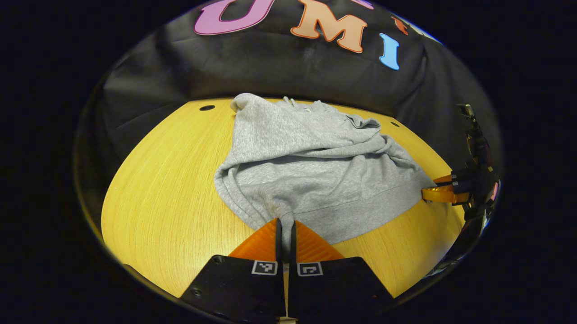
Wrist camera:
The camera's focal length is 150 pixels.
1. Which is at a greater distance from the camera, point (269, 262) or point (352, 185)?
point (352, 185)
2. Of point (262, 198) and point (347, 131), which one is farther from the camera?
point (347, 131)
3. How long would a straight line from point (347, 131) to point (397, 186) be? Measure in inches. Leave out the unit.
7.0
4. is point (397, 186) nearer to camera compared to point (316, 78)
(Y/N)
Y
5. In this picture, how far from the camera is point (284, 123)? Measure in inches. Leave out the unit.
8.8
